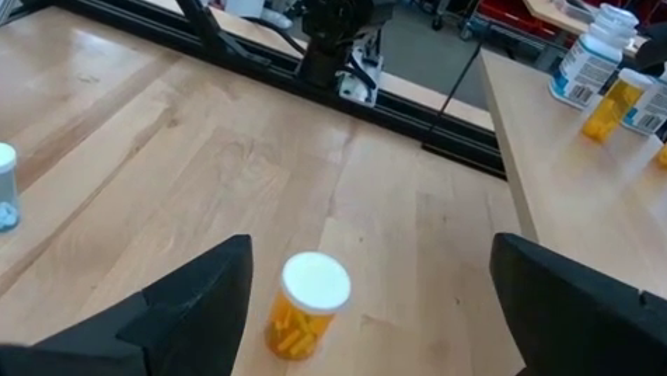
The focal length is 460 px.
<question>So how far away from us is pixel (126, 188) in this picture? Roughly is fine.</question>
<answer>38 cm</answer>
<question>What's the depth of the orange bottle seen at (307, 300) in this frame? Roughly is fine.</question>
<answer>27 cm</answer>
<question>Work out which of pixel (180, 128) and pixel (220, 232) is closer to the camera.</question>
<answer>Pixel (220, 232)</answer>
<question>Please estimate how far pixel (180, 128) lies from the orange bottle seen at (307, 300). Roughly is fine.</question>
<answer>27 cm</answer>
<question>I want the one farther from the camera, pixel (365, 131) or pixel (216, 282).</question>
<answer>Pixel (365, 131)</answer>
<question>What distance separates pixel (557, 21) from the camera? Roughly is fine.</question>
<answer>225 cm</answer>
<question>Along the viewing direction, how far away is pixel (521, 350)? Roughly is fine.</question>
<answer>9 cm</answer>
